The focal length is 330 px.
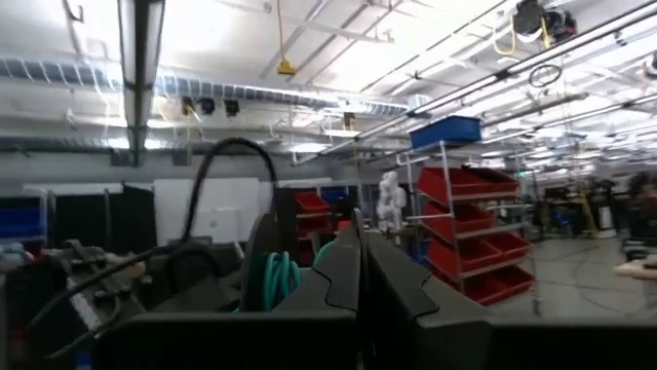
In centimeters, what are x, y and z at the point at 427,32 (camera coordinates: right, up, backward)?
(103.5, 163.8, -349.7)

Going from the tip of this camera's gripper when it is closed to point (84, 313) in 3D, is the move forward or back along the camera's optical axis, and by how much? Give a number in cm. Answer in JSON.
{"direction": "forward", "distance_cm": 22.4}

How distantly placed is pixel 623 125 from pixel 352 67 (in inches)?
161.23

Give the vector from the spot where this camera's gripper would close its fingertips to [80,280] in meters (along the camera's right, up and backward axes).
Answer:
(-0.274, -0.080, -0.237)

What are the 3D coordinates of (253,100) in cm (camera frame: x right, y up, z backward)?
(-91.0, 102.4, -391.6)

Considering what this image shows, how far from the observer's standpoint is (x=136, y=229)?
3.626 meters

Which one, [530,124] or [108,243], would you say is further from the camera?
[530,124]

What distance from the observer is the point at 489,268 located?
2.905m

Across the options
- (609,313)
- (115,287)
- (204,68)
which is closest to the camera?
(115,287)

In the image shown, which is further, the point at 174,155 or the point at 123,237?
the point at 174,155

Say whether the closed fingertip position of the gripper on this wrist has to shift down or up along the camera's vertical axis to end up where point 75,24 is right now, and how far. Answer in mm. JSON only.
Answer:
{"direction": "up", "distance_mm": 1408}

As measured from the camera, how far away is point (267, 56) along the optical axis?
351.0cm

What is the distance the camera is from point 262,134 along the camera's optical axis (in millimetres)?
5086

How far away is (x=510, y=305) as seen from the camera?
3143mm

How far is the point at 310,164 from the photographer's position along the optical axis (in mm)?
5503

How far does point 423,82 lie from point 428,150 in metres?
1.905

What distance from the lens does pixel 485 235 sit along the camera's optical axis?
3.078 m

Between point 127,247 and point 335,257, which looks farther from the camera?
point 127,247

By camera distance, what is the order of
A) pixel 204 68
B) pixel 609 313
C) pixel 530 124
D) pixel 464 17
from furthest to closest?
pixel 530 124 → pixel 204 68 → pixel 464 17 → pixel 609 313

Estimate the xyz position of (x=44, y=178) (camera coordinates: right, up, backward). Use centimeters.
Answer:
(-377.6, 11.4, -433.9)

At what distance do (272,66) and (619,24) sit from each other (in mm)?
3026

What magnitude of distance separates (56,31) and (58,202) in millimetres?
1638

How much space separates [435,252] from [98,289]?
294.2 cm

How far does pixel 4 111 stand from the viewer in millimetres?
3752

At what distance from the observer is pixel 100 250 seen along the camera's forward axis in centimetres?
40.4

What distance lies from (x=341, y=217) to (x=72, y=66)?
325.2 cm

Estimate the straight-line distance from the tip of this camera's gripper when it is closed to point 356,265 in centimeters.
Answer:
3.1
